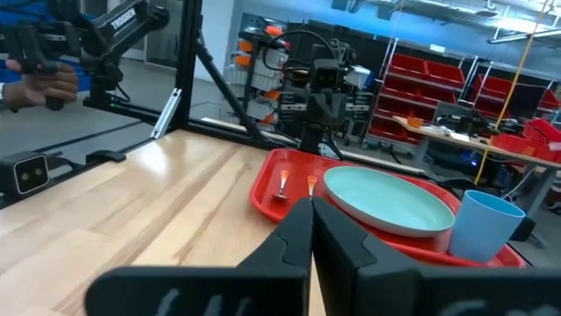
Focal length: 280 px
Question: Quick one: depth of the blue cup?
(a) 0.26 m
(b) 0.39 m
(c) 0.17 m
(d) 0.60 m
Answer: (b) 0.39 m

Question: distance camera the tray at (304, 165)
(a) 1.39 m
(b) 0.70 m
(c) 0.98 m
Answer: (b) 0.70 m

